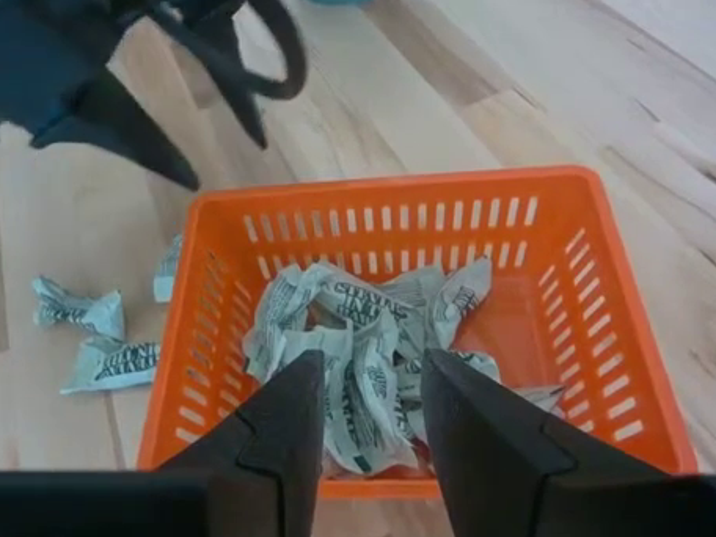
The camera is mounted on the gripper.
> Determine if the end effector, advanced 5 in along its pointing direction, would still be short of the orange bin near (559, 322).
no
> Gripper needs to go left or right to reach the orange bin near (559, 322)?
right
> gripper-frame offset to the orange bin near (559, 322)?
right: 3.2 in / down: 1.1 in / forward: 3.4 in
